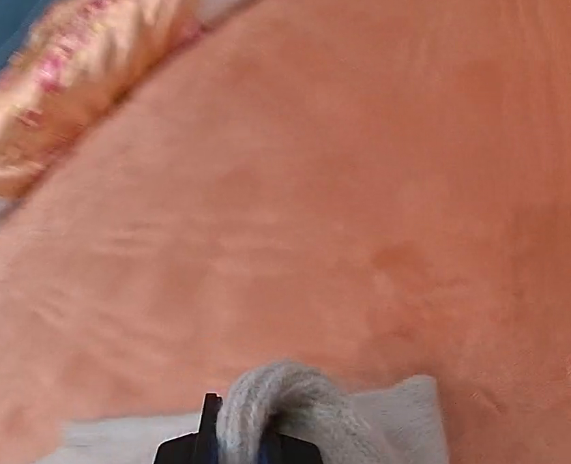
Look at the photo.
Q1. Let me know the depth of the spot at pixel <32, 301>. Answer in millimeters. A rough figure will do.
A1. Roughly 444 millimeters from the viewpoint.

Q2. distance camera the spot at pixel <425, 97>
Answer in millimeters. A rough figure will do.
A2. Around 260 millimeters.

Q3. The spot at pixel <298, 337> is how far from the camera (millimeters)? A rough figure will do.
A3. About 205 millimeters from the camera.

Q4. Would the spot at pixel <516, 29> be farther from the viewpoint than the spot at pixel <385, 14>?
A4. No.

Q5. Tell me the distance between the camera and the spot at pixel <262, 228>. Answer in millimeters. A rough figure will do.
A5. Close to 271 millimeters.

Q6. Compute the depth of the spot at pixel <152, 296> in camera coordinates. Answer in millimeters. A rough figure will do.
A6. Maybe 296 millimeters.

